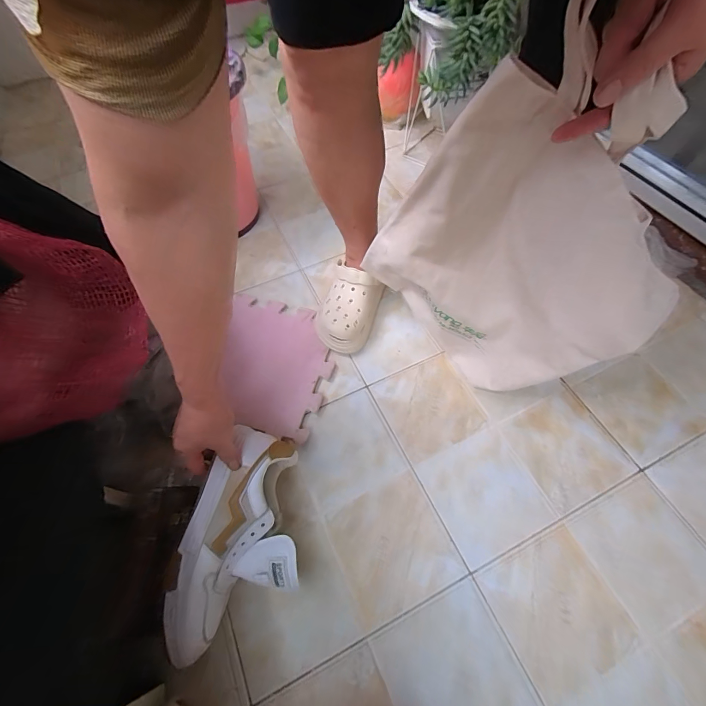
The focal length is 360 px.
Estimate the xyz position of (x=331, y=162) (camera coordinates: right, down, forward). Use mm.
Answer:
(-26, -229, 433)

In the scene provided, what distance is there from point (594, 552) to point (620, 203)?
42.0 cm

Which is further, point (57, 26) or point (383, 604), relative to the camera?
point (383, 604)

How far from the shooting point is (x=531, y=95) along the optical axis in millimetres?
338

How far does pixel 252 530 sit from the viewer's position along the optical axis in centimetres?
43.0

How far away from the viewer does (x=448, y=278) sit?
48.8 centimetres

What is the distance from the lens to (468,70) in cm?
64.9

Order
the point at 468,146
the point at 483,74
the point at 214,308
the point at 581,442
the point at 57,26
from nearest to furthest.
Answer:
the point at 57,26 < the point at 214,308 < the point at 468,146 < the point at 581,442 < the point at 483,74

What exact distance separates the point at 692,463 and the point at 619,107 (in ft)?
1.623

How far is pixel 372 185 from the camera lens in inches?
19.81

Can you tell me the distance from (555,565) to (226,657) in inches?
16.46

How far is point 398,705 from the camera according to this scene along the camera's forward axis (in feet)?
1.319

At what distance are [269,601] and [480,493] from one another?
12.22 inches

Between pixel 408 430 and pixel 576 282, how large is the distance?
299 millimetres

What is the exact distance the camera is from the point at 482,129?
0.353 meters

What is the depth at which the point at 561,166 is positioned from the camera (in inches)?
14.88

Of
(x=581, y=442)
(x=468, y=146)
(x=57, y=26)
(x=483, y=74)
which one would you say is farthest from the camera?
(x=483, y=74)

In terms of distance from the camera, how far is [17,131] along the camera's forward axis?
103.3 centimetres

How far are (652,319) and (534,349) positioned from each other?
12.6 cm

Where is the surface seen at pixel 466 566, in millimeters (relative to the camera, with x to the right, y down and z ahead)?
(145, 273, 460)

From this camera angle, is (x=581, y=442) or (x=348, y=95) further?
(x=581, y=442)

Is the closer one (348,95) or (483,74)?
(348,95)

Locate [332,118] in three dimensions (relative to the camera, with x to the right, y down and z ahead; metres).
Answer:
(-0.023, -0.253, 0.389)
